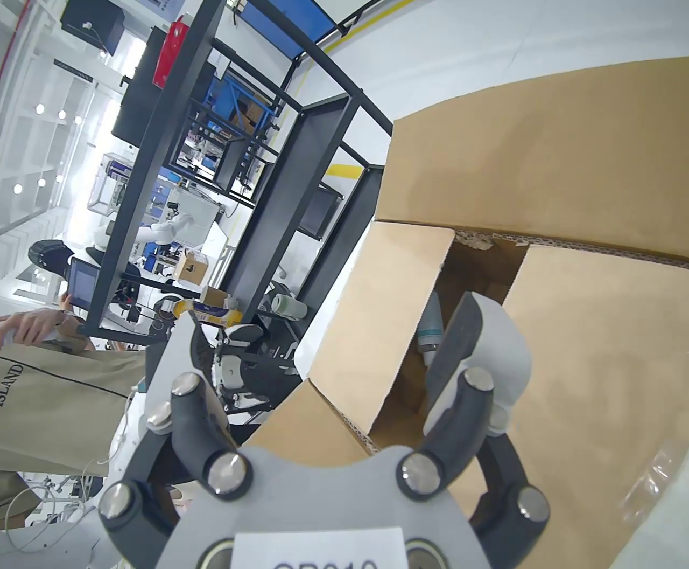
<question>Distance to the pale bottle seen at (432, 324) exceeds distance to the surface at (445, 241) by how much?</question>
<answer>11.6 cm, approximately.</answer>
<question>Distance to the surface at (542, 478) exceeds distance to the surface at (177, 428) by how much?</question>
<answer>8.5 cm, approximately.</answer>
<question>Distance to the surface at (496, 75) exceeds distance to the surface at (487, 127) by how much?</question>
<answer>95.8 cm, approximately.</answer>
<question>Distance to the surface at (417, 95) exceeds distance to the surface at (567, 529) by how much?</question>
<answer>143.4 cm, approximately.</answer>
